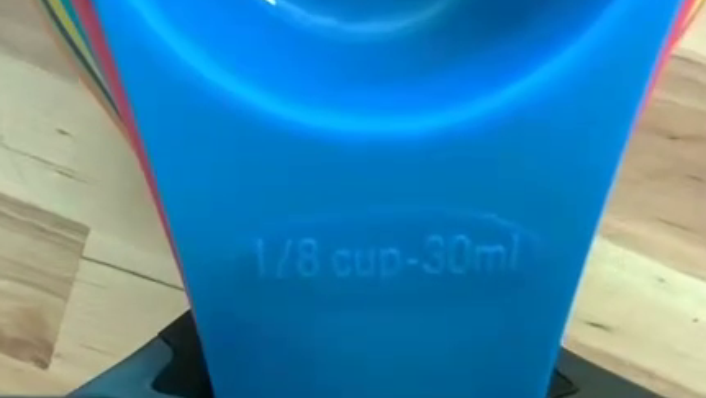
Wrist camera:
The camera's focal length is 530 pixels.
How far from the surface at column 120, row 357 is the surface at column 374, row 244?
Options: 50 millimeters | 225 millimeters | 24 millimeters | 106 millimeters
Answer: 106 millimeters
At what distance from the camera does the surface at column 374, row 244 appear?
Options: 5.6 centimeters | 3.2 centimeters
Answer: 5.6 centimeters
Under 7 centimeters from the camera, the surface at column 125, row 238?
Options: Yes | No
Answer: No
